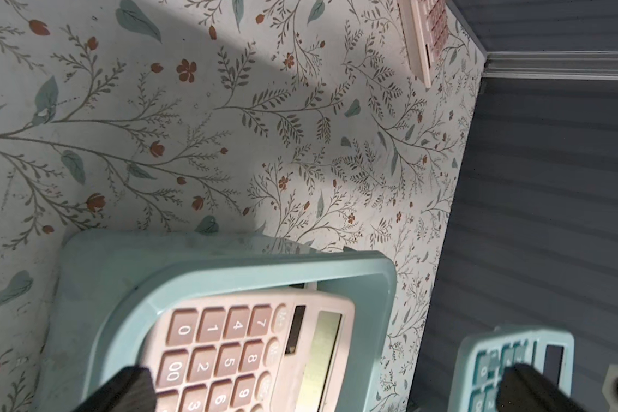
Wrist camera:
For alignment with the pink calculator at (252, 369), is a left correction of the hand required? Yep.
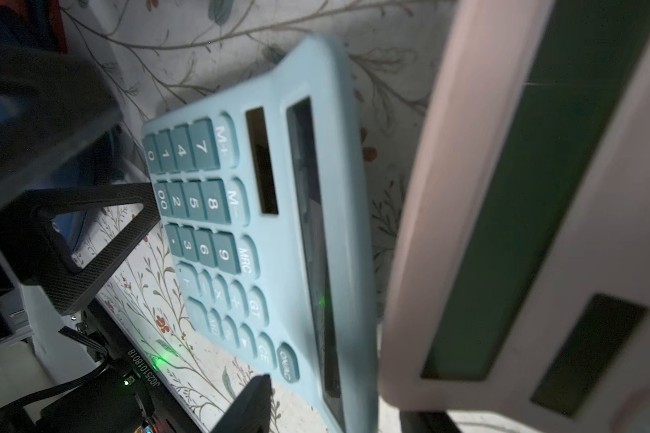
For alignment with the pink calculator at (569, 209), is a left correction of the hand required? Nope.
